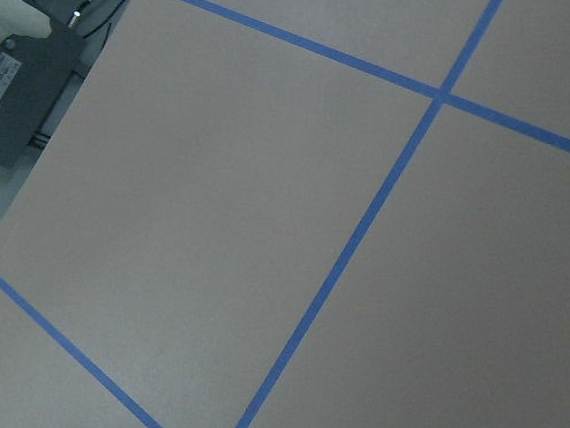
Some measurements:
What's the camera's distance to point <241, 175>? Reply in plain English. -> Along the camera's viewing axis, point <241, 175> is 53.8 cm out.
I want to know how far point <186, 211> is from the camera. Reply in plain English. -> The camera is separated from point <186, 211> by 55.3 cm.
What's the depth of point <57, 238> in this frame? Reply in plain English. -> The z-distance from the camera to point <57, 238> is 62.0 cm.
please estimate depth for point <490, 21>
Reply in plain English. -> The picture puts point <490, 21> at a depth of 47.7 cm.
